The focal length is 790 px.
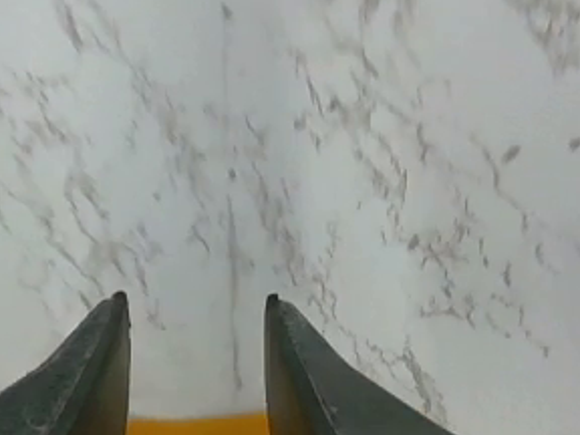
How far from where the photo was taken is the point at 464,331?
336 mm

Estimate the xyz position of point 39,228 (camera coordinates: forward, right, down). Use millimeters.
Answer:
(369, -121, 5)

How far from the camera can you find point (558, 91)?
0.36 metres

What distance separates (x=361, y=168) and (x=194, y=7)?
118mm

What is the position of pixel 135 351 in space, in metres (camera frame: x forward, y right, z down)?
(0.350, -0.070, 0.060)

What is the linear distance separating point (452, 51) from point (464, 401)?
0.15 metres

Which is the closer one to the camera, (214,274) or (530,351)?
(530,351)

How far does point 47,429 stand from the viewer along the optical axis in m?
0.09

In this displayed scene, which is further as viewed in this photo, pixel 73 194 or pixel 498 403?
pixel 73 194

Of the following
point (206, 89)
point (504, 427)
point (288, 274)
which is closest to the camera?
point (504, 427)

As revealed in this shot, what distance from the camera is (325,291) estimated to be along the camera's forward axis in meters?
0.35

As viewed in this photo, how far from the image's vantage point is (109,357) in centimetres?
11.6

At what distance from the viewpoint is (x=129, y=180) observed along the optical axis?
369mm

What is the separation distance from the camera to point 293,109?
0.37m

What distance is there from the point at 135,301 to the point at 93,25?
0.14 metres

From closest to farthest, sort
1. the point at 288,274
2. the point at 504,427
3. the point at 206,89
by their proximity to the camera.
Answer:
the point at 504,427, the point at 288,274, the point at 206,89

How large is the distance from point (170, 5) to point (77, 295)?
0.15 m

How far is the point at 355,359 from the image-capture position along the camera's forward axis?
33.8cm

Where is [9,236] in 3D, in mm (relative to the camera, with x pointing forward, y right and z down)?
(370, -136, 9)

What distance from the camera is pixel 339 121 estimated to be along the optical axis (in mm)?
364

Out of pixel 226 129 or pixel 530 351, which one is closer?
pixel 530 351

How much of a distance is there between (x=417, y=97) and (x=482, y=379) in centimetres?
12.6
